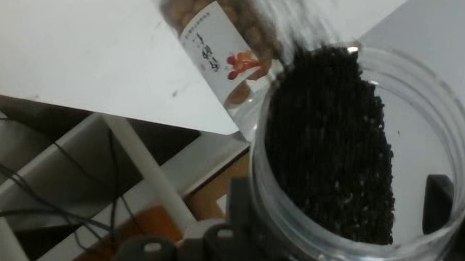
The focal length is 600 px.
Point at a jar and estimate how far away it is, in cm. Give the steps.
Position in the image: (227, 40)
Opposite edges: (199, 68), (267, 24)
Apparent span = √((267 - 199)² + (68 - 24)²) = 81 px
True span ≈ 5.6 cm
Distance = focal length · true span / apparent span = 600 · 5.6 / 81 = 41.5 cm
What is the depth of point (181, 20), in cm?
42.3
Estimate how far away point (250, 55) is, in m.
0.404
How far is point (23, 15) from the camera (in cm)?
35.5
